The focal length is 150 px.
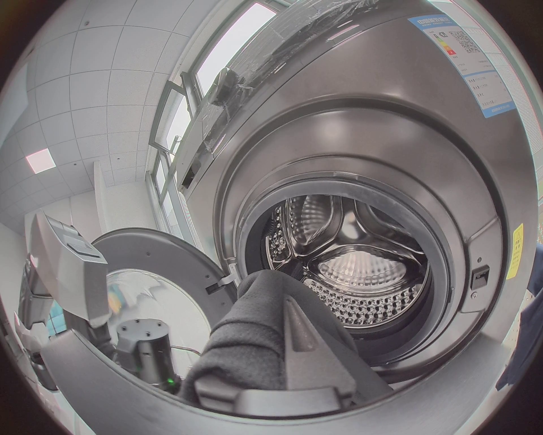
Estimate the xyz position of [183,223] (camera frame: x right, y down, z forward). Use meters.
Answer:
(-1.471, 0.106, 2.201)

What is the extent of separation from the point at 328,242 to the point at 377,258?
0.163m

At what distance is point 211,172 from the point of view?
0.240m

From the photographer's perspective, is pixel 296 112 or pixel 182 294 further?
pixel 182 294

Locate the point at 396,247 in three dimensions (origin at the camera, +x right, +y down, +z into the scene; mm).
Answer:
(346, 85, 326)

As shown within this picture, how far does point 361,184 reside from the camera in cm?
11.3

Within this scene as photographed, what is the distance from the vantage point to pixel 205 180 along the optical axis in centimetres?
25.9

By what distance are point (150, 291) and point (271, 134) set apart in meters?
0.336

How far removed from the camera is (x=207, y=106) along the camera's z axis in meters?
0.209

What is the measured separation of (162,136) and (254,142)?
288.4 centimetres

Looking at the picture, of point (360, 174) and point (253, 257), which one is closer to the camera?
point (360, 174)

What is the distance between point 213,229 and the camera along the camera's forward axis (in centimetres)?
29.0

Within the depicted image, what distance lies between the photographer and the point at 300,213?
503 mm

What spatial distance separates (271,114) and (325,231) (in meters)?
0.390

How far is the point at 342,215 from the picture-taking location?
0.395 m

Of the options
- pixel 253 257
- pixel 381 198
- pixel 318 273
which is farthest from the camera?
pixel 318 273

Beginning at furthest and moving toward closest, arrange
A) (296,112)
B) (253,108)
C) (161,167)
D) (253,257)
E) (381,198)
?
1. (161,167)
2. (253,257)
3. (253,108)
4. (296,112)
5. (381,198)

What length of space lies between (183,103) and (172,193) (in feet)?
4.802

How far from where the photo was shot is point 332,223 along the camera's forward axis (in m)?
0.425

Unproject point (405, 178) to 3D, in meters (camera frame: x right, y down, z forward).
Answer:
(0.110, -0.031, 0.093)

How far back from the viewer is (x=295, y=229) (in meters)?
0.533

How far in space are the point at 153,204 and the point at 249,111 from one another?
3.885 metres
